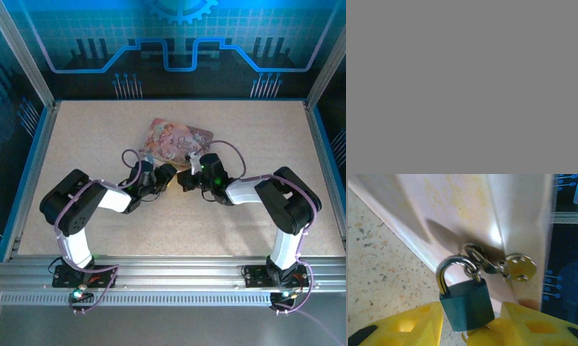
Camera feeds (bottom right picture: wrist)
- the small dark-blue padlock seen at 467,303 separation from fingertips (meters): 0.02
